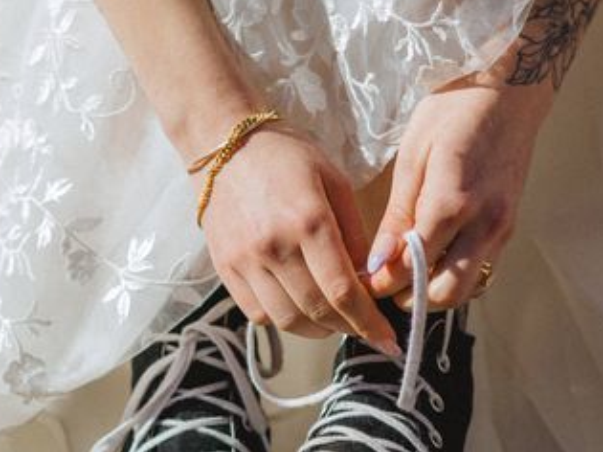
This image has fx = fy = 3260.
Looking at this photo, what's the depth of the gold chain bracelet at (226,154)?
1) 0.3 meters
2) 0.6 meters
3) 0.9 meters
4) 1.6 meters
=> 4
